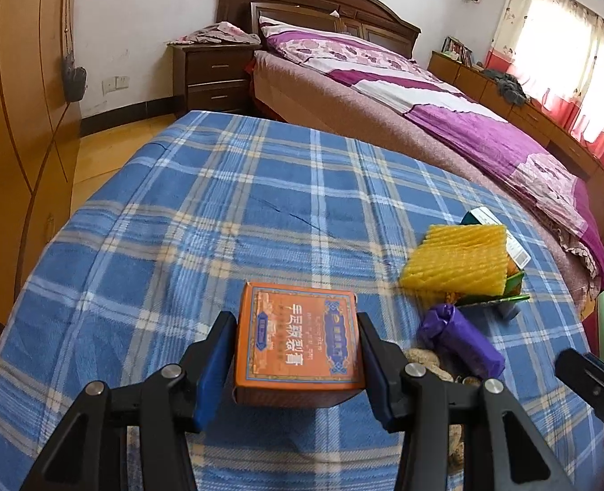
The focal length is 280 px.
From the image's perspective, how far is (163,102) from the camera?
1.460 metres

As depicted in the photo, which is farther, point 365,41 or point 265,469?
point 365,41

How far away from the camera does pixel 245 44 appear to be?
1229mm

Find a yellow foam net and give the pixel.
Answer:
(457, 258)

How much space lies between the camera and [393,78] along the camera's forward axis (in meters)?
1.282

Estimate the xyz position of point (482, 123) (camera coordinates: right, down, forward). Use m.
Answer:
(0.938, -0.633, 1.097)

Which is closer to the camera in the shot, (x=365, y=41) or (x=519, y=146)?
(x=519, y=146)

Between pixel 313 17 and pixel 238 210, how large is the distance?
2.051m

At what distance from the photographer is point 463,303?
0.166m

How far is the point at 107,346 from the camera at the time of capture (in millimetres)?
119

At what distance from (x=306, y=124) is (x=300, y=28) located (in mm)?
932

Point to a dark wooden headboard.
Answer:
[323,0]

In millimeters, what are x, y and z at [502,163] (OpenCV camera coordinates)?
(619, -251, 655)

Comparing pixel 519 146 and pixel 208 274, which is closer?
pixel 208 274

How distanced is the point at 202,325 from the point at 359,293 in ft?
0.340

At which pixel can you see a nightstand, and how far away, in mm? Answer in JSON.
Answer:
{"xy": [215, 74], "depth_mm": 1265}

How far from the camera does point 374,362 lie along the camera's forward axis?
0.084 meters

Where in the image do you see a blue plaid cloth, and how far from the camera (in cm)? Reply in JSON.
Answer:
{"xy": [256, 202], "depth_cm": 22.4}

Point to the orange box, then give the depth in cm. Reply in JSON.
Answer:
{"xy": [300, 339], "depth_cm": 9.8}

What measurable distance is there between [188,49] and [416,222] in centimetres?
146.2

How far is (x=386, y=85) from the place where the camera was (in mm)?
1020

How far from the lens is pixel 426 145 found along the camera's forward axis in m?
0.763
